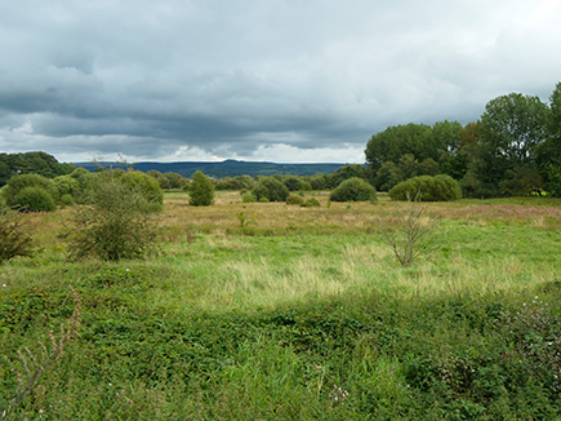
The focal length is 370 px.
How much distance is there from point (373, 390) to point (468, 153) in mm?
65946

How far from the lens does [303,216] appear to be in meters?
29.1

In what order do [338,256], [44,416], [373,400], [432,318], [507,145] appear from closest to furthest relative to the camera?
[44,416] → [373,400] → [432,318] → [338,256] → [507,145]

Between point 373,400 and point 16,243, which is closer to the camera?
point 373,400

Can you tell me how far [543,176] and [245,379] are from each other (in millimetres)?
58844

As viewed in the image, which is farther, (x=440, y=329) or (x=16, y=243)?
(x=16, y=243)

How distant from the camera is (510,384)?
155 inches

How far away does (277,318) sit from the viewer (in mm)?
6071

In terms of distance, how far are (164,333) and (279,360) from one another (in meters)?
1.78

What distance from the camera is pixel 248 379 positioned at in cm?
413

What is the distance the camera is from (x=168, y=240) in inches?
691

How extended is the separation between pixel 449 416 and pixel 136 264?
9.00m

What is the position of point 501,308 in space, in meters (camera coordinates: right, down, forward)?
(3.68, 1.63, 6.12)

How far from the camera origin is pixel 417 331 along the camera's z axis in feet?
17.4

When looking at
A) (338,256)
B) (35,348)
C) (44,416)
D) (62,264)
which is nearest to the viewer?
(44,416)

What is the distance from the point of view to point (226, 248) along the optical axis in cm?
1555

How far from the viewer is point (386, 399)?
376 cm

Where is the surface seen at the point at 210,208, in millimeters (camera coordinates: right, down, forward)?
(-8140, -211, 43447)

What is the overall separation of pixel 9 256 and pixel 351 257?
35.7ft

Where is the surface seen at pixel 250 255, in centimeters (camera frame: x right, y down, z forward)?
(-112, 169, 1400)

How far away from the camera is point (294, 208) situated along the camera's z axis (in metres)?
40.4

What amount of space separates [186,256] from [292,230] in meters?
8.57
